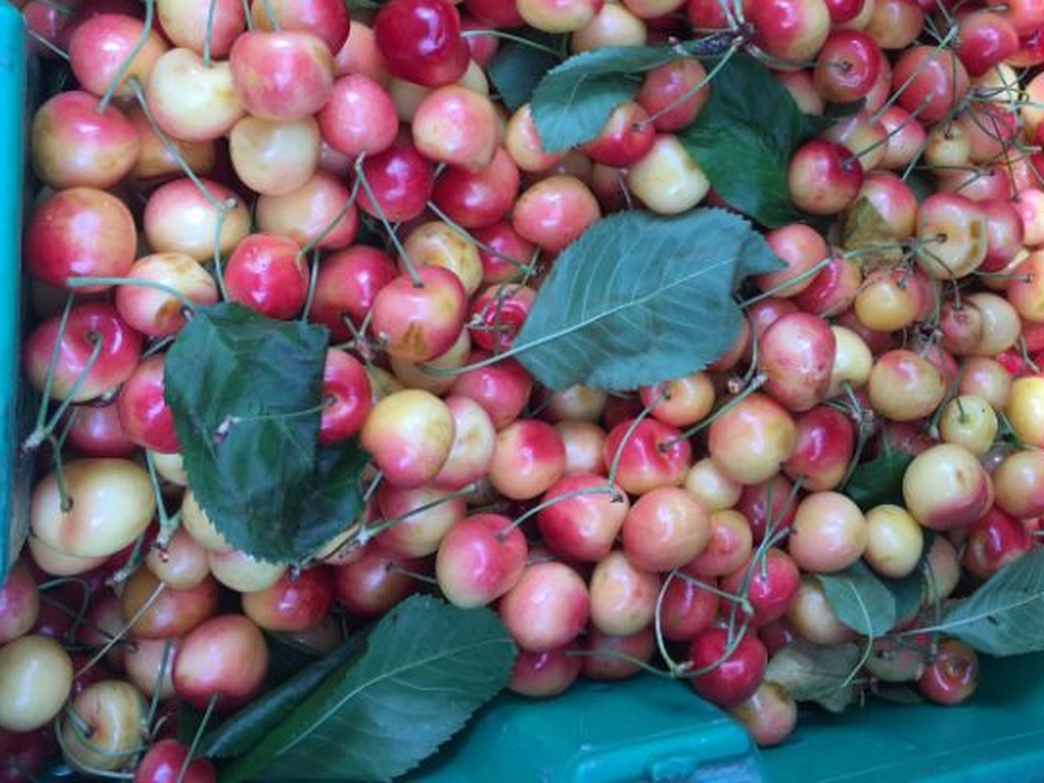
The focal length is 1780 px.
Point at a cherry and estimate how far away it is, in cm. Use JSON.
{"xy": [422, 39], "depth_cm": 44.2}
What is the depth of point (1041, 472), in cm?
51.8
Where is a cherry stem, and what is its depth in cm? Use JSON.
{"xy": [132, 49], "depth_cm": 42.5}
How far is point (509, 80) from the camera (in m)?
0.479
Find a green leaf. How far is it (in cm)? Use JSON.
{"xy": [389, 700], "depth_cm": 43.6}
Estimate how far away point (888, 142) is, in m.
0.516
